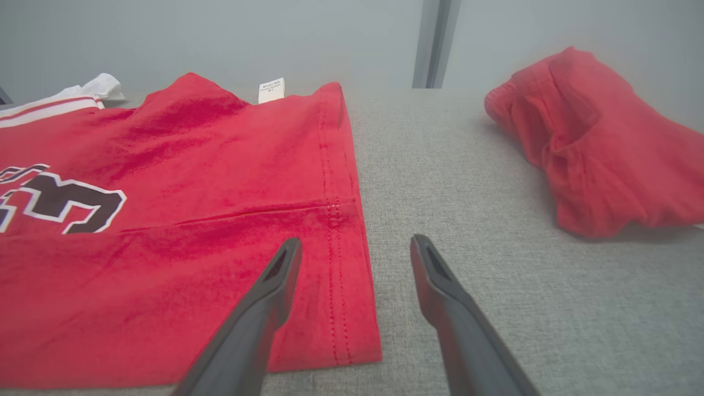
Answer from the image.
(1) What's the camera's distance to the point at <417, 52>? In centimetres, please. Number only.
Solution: 53.7
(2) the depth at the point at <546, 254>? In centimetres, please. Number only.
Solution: 14.3
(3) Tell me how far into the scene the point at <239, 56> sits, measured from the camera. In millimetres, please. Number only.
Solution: 541
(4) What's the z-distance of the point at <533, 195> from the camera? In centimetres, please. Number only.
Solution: 17.4
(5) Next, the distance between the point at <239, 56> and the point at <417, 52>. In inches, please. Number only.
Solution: 14.0
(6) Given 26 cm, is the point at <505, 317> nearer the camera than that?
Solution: yes
